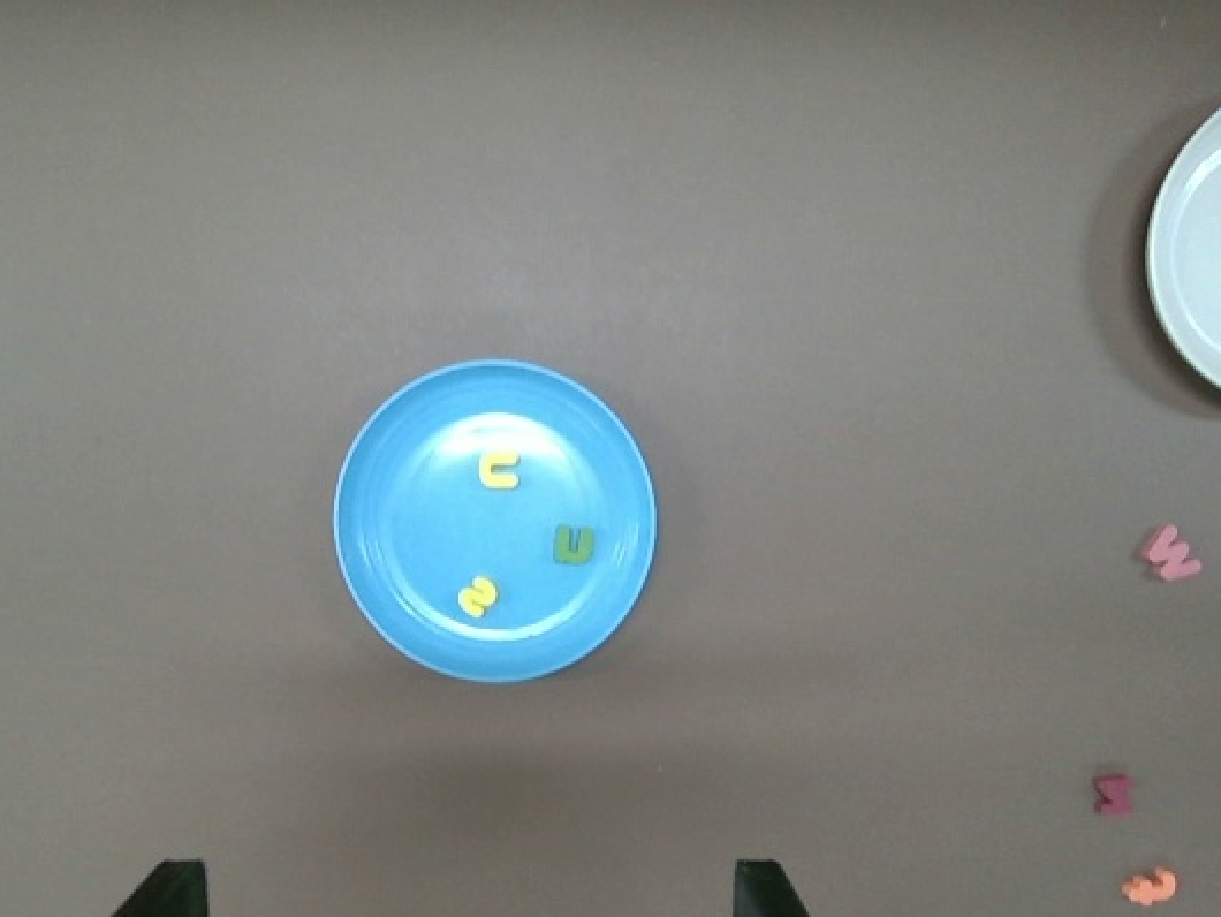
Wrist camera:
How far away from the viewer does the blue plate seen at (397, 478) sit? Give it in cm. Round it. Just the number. 56
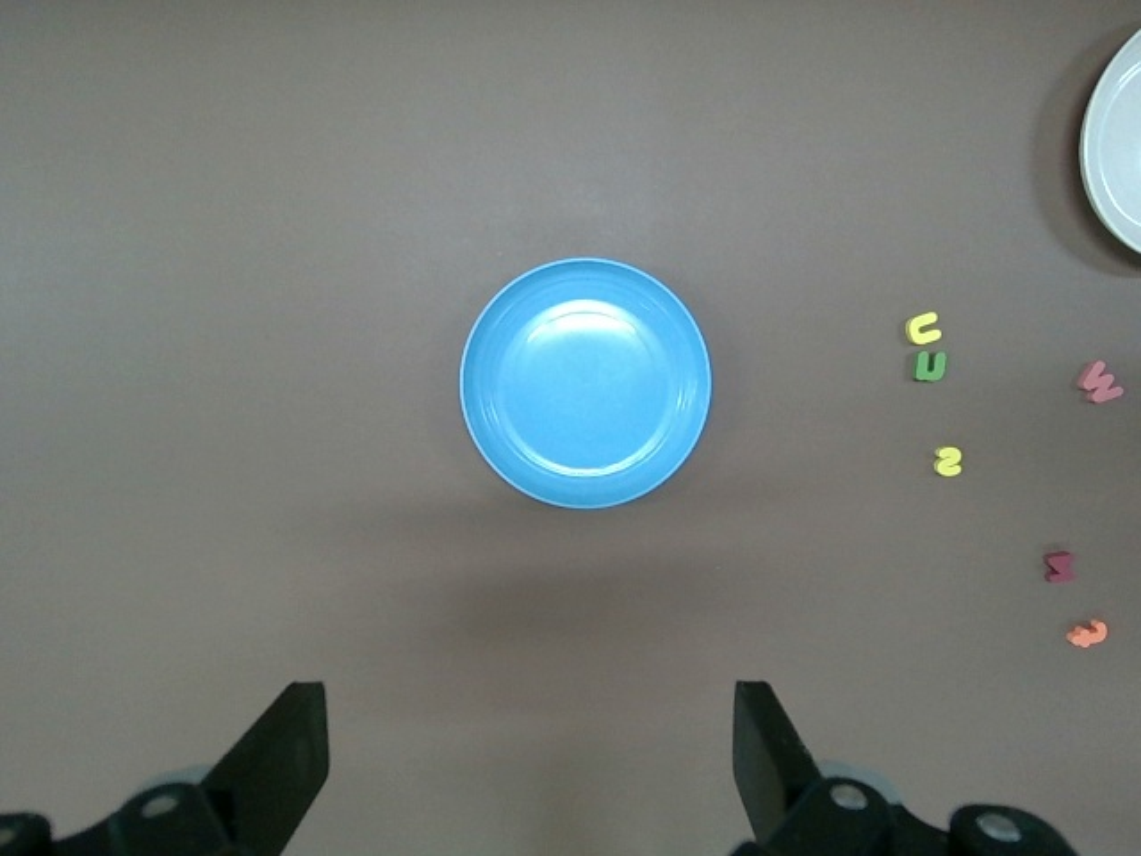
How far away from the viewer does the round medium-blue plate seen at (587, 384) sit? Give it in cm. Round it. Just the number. 56
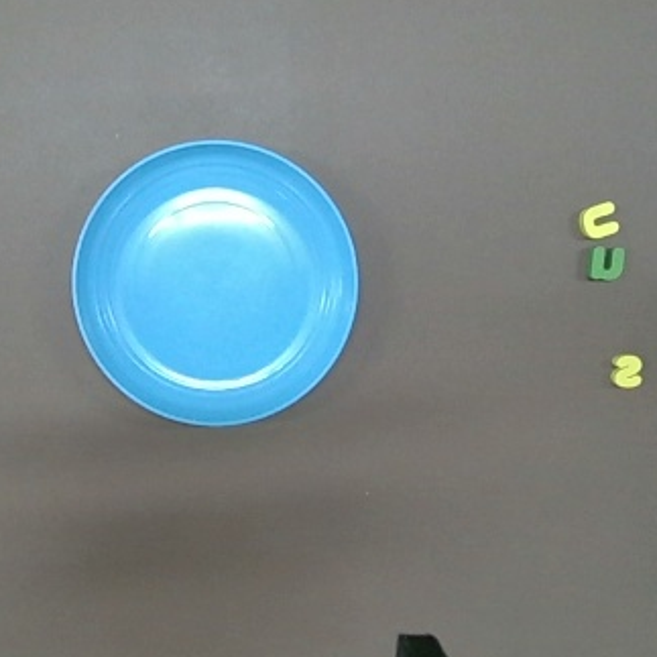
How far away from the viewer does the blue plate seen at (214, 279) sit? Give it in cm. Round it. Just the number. 56
